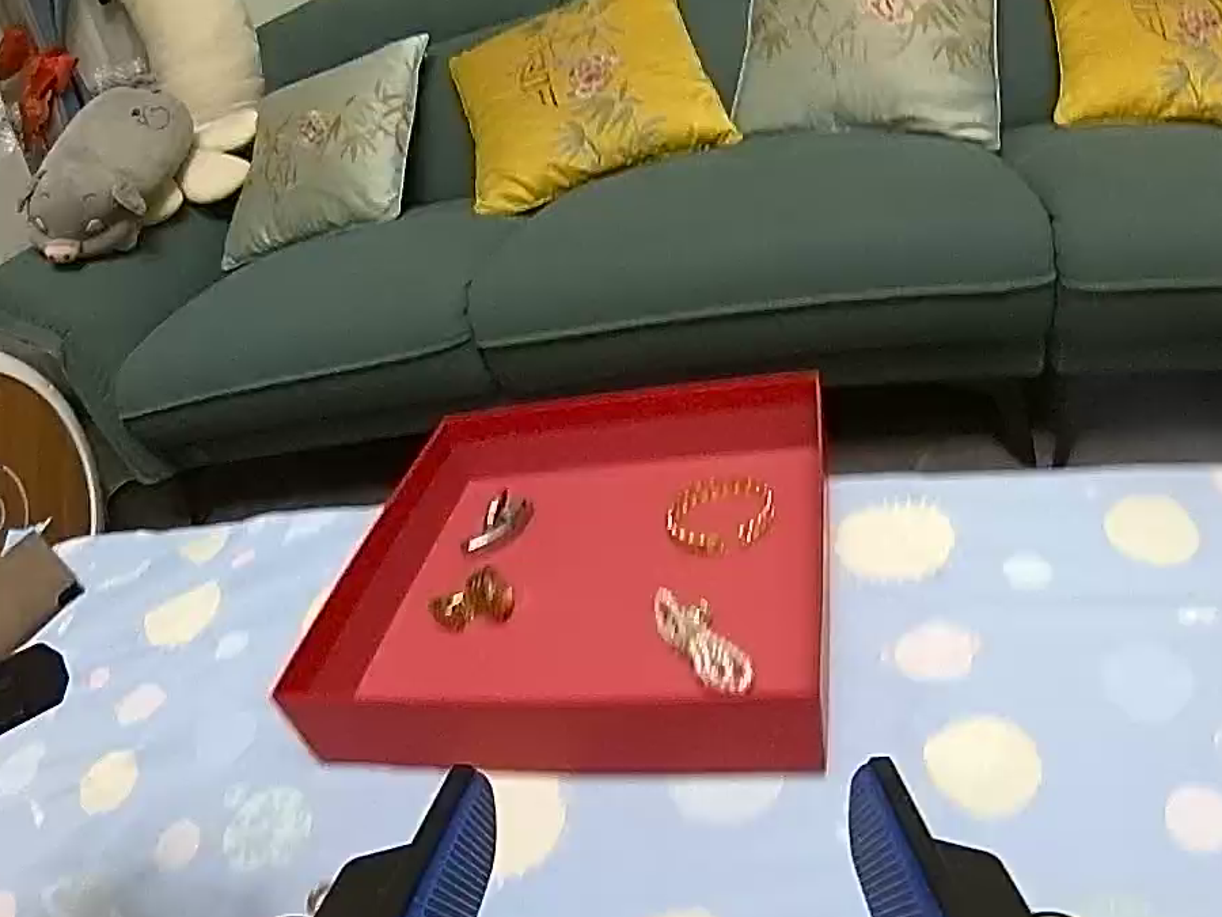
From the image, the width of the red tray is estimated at 24.9 centimeters.
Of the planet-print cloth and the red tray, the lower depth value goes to the planet-print cloth.
